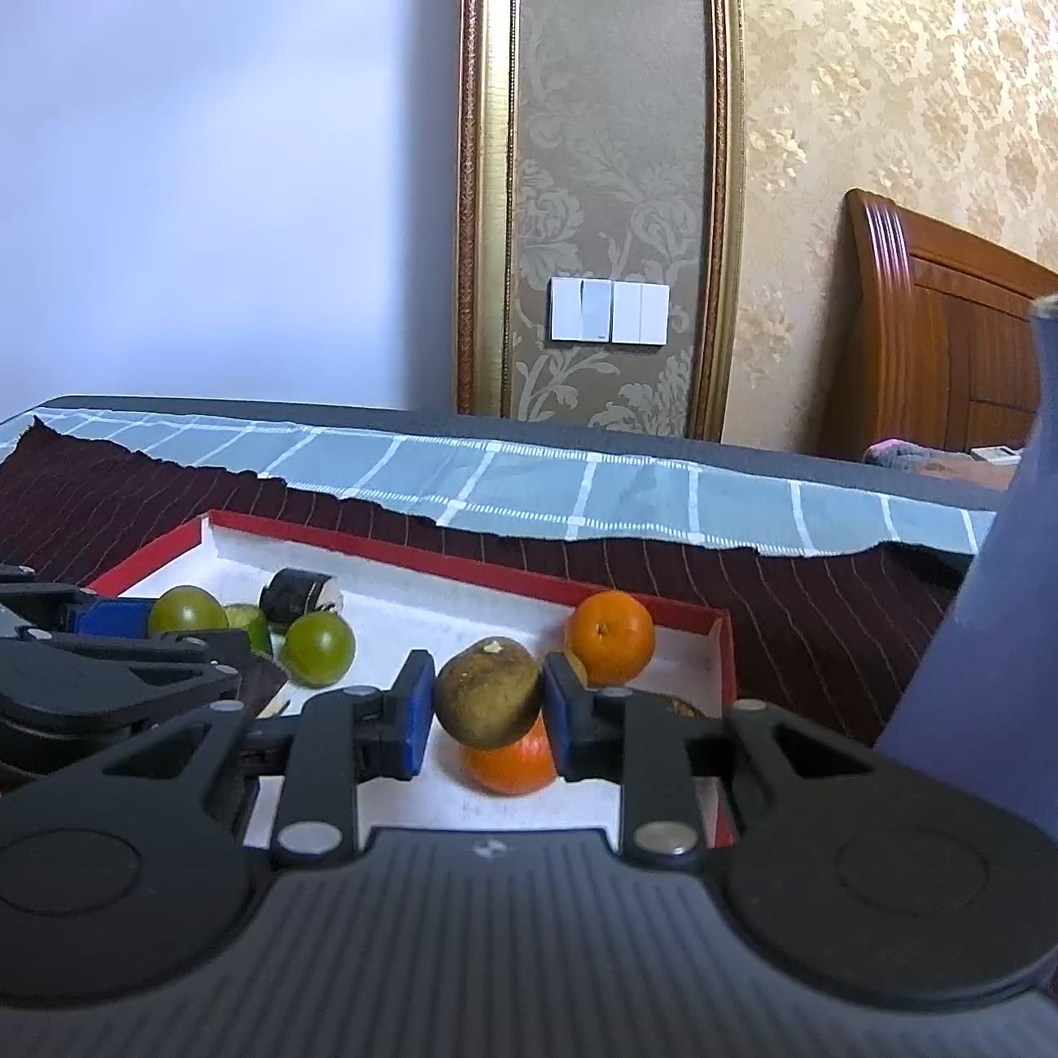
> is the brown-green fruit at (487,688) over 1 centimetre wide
yes
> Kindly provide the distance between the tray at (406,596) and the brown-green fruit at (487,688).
21.0 centimetres
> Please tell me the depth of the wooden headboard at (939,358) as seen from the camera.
80.2 centimetres
